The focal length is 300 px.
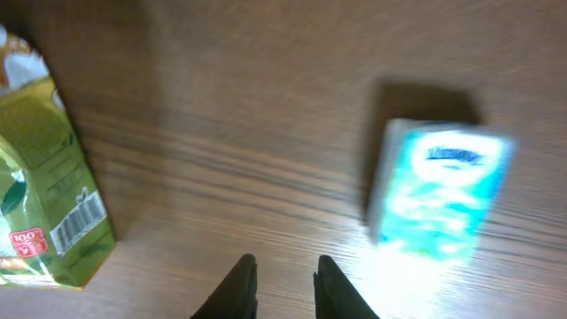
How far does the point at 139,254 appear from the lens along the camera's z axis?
0.209 meters

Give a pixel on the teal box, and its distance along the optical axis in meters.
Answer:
(441, 194), 0.147 meters

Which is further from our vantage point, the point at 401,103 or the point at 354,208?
the point at 354,208

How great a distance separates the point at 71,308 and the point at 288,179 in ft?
0.657

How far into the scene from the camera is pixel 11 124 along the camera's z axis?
5.14 inches

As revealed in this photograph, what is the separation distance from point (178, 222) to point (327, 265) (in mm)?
140

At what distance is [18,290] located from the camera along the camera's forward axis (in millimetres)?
227

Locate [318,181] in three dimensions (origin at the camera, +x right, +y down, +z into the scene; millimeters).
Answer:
(21, 13, 182)

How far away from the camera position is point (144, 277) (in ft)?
0.707

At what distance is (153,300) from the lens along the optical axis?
8.79 inches

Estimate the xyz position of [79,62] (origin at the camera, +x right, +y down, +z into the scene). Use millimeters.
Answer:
(-110, -53, 164)

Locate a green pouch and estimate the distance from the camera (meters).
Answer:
(52, 179), 0.149 meters

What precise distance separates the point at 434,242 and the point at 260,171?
0.102 meters

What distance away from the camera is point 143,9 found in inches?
6.02

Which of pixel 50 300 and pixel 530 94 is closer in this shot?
pixel 530 94

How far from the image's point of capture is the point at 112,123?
175mm

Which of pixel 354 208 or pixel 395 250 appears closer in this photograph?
pixel 395 250

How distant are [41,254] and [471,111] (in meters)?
0.232

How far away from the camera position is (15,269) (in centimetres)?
14.8
